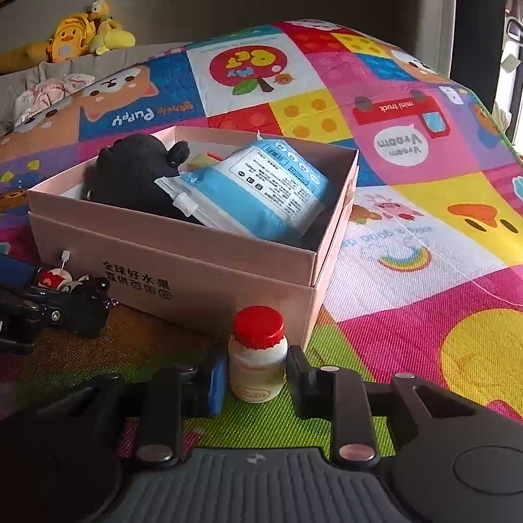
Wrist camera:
> To grasp the red cap at (257, 324), what opening width is needed?
A. 3.1 cm
B. 1.9 cm
B.
> Camera distance of the pink box?
A. 30.6 cm
B. 5.3 cm
C. 9.5 cm
D. 17.1 cm
D.
